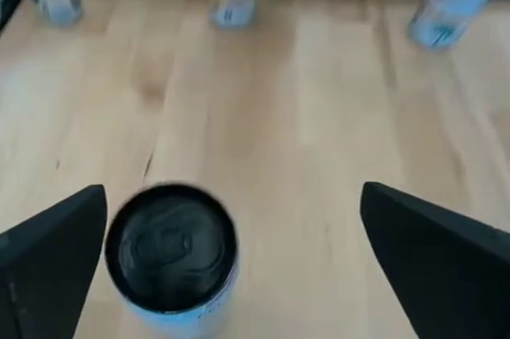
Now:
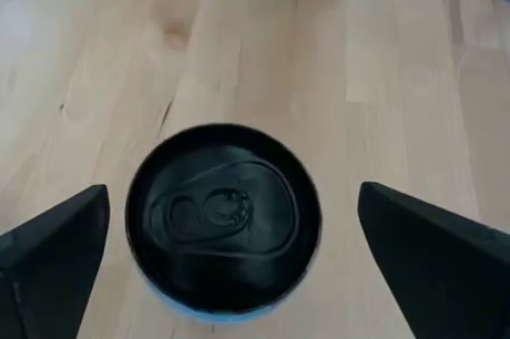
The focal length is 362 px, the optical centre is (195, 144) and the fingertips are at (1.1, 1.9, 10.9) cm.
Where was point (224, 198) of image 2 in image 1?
[172, 234]
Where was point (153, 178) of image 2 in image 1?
[124, 224]
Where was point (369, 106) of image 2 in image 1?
[319, 148]
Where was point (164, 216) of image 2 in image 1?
[132, 250]
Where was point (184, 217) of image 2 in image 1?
[145, 249]
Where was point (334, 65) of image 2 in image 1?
[288, 113]
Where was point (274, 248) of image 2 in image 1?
[207, 267]
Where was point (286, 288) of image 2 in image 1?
[214, 291]
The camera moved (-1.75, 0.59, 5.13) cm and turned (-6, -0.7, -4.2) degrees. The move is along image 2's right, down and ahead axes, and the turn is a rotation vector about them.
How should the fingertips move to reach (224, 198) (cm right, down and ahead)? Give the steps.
Same point in image 1: (172, 234)
Lens distortion: small
With the camera's turn undone = (172, 234) rotated by (6, 0.7, 4.2) degrees = (172, 193)
Disparity in x = 172 - 224 = -52 px
Pixels from centre = 172 - 195 = -23 px
Depth = (focal length · move right - pixels from centre · move ahead) / disparity = (362 · (-1.75) - (-23) · 5.13) / (-52) = (-633.5 - (-117.99)) / (-52) = -515.51 / (-52) = 9.9 cm
Right of the camera = (x - centre x) · depth / focal length = (224 - 195) · 9.9 / 362 = 0.8 cm
Down from the camera = (y - centre y) · depth / focal length = (198 - 144) · 9.9 / 362 = 1.5 cm
Offset = (right, down, depth) - fingertips = (0.8, 1.5, 9.9) - (1.1, 1.9, 10.9) = (-0.3, -0.4, -1.0) cm
Between the fingers? yes
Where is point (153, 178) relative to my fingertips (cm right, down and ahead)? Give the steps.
Same point in image 1: (124, 224)
Lens distortion: small
With the camera's turn undone = (124, 224) rotated by (6, 0.7, 4.2) degrees = (126, 180)
Disparity in x = 126 - 153 = -27 px
Pixels from centre = 126 - 195 = -69 px
Depth = (focal length · move right - pixels from centre · move ahead) / disparity = (362 · (-1.75) - (-69) · 5.13) / (-27) = (-633.5 - (-353.97)) / (-27) = -279.53 / (-27) = 10.4 cm
Right of the camera = (x - centre x) · depth / focal length = (153 - 195) · 10.4 / 362 = -1.2 cm
Down from the camera = (y - centre y) · depth / focal length = (178 - 144) · 10.4 / 362 = 1.0 cm
Offset = (right, down, depth) - fingertips = (-1.2, 1.0, 10.4) - (1.1, 1.9, 10.9) = (-2.3, -0.9, -0.5) cm
Between the fingers? maybe
